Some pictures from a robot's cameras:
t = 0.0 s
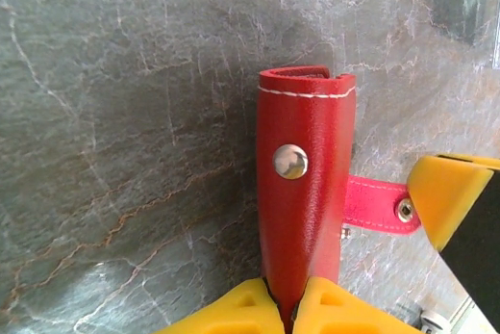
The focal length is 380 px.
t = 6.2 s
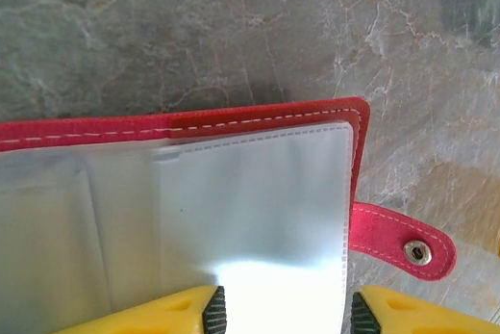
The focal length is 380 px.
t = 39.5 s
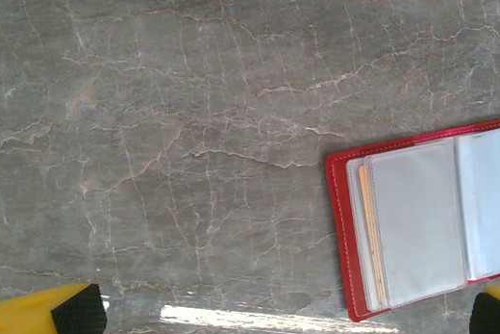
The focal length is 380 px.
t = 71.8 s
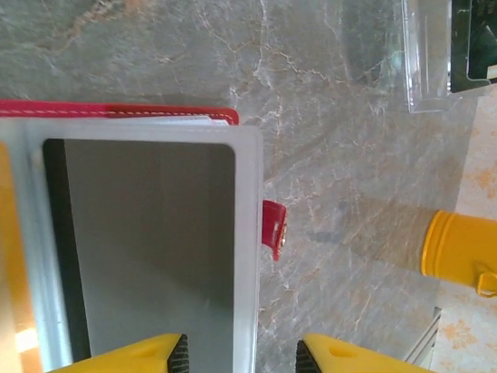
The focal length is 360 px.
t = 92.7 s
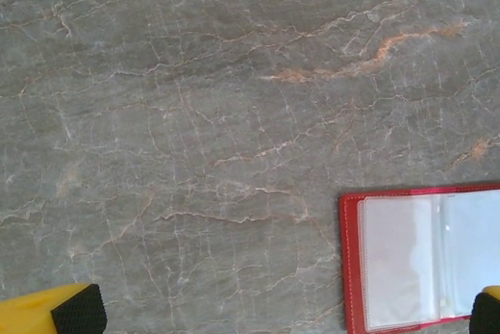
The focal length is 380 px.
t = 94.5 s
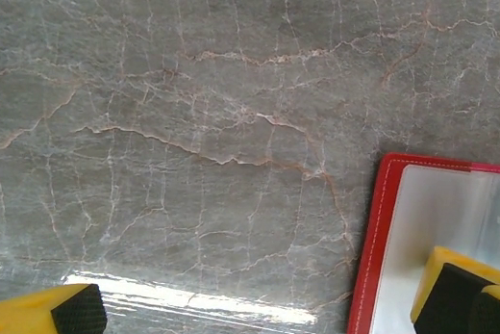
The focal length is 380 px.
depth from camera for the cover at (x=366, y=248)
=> 7.4 inches
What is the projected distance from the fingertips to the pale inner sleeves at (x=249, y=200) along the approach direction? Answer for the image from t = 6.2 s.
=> 0.3 inches
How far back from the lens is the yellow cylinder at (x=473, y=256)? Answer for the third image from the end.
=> 16.6 inches
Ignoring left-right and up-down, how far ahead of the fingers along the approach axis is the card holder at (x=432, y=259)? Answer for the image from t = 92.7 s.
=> 6.1 inches
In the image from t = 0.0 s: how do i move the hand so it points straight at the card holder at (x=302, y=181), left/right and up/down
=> right 0.1 inches; up 1.4 inches
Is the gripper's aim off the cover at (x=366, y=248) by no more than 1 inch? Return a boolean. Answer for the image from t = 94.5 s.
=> false
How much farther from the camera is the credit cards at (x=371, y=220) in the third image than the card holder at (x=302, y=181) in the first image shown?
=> 5.8 inches
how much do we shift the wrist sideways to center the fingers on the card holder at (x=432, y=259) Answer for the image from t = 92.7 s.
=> right 4.3 inches
